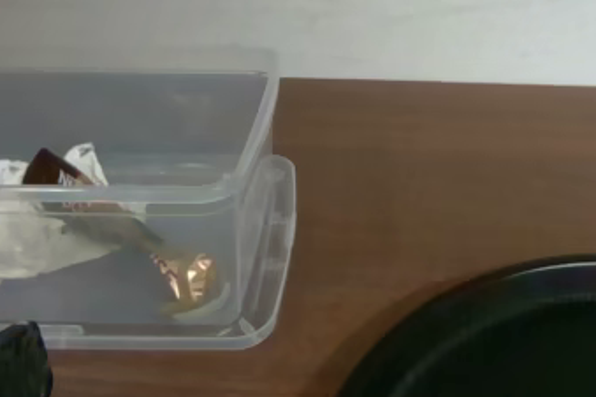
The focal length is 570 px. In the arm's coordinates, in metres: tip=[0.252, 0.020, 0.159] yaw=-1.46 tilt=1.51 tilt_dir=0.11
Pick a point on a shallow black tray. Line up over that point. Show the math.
Shallow black tray: at (475, 387)
Spot straight below the gripper: below the image
Offset right in the image ≈ 0.073 m
Offset up in the image ≈ 0.121 m
Image right, in the arm's axes = (cos(yaw), sin(yaw)) = (cos(-1.46), sin(-1.46)) = (0.111, -0.994)
Image up, in the arm's axes = (-sin(yaw), cos(yaw)) = (0.994, 0.111)
Move = offset right × image right + offset up × image up = 0.073 × (0.111, -0.994) + 0.121 × (0.994, 0.111) = (0.128, -0.059) m
New position = tip + move = (0.252, 0.020) + (0.128, -0.059) = (0.380, -0.039) m
Length of the move = √(0.128² + (-0.059)²) = 0.141 m
Lined up before moving (within 0.02 m)? 0.141 ≥ 0.02, so no
